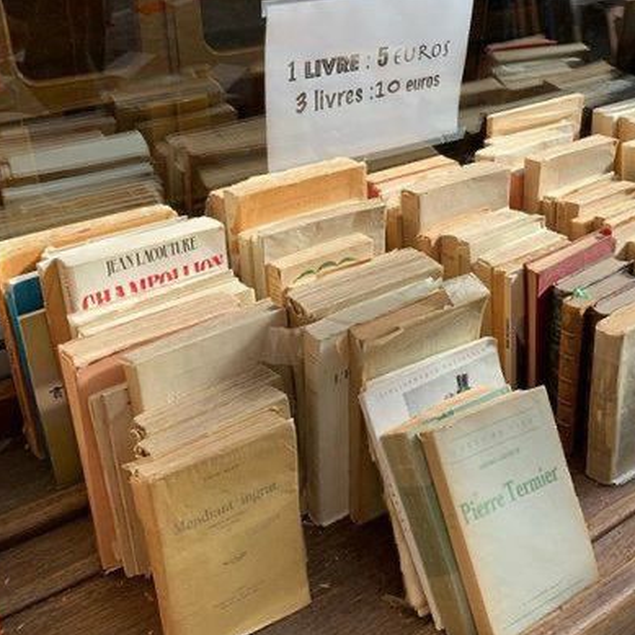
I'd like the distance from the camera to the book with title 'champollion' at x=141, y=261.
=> Estimated at 45.4 inches.
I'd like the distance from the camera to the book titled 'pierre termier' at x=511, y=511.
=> Estimated at 42.6 inches.
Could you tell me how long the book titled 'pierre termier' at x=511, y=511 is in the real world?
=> It's about 7.3 inches long.
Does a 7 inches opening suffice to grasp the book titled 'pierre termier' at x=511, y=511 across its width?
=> yes
